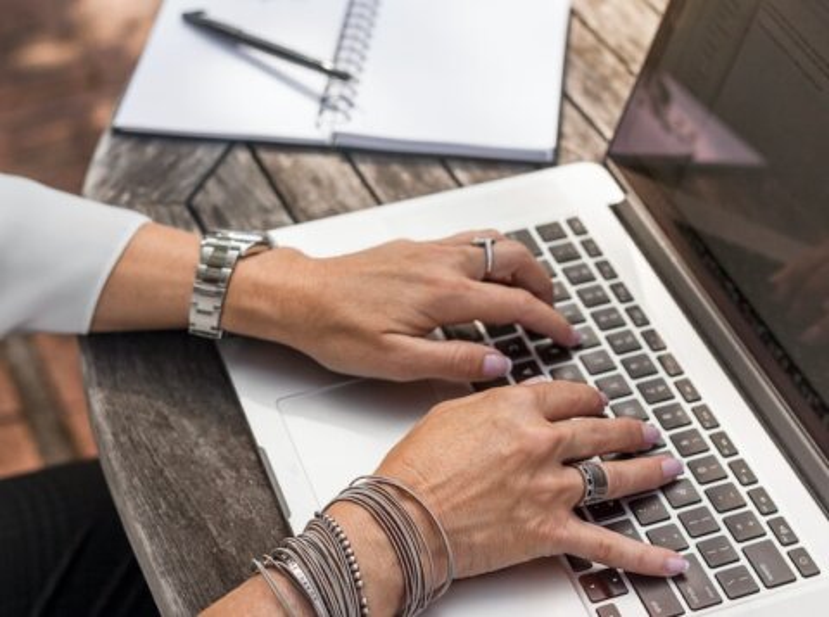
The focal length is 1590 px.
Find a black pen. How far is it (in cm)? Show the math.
Position in the image: (263, 44)
Endpoints: (183, 14), (349, 78)
Size in the image = √((349 - 183)² + (78 - 14)²) = 178 px
Real size ≈ 12.5 cm
Depth = focal length × real size / size in the image = 1590 × 12.5 / 178 = 111.7 cm
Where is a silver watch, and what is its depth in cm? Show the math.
Position in the image: (220, 275)
Endpoints: (194, 332), (239, 232)
Size in the image = √((239 - 194)² + (332 - 232)²) = 110 px
Real size ≈ 6.7 cm
Depth = focal length × real size / size in the image = 1590 × 6.7 / 110 = 96.8 cm
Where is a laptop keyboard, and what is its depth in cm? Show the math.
Position in the image: (686, 422)
Endpoints: (531, 232), (738, 598)
Size in the image = √((738 - 531)² + (598 - 232)²) = 420 px
Real size ≈ 24.2 cm
Depth = focal length × real size / size in the image = 1590 × 24.2 / 420 = 91.6 cm
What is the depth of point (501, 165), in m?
1.075
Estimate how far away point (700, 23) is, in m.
0.962
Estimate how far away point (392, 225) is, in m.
1.027
